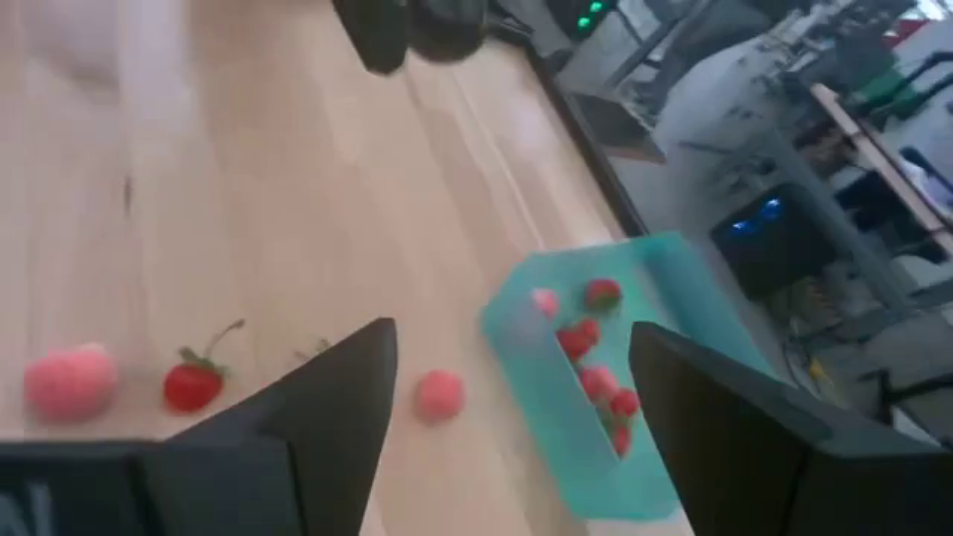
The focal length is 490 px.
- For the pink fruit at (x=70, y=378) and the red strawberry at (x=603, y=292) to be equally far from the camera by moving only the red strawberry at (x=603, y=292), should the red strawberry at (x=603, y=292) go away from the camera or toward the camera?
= toward the camera
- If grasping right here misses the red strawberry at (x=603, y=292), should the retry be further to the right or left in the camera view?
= right
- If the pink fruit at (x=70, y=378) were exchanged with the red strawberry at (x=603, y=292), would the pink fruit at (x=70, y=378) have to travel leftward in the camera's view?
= no
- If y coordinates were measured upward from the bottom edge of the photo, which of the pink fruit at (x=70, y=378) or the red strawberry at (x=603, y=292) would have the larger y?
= the red strawberry
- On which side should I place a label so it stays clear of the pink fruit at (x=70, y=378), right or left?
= right
